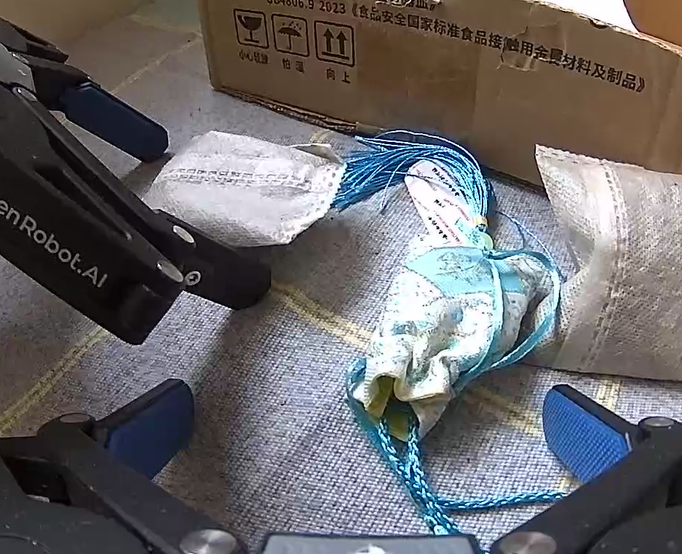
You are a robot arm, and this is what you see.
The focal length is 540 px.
From where the picture was taken, the surface at x=398, y=501 is about 13.4 cm away.
The front-to-back separation from the surface at x=675, y=362 back to the surface at x=676, y=21 is 16.5 cm.
From where the picture was taken, the surface at x=102, y=129 is about 21.2 cm away.
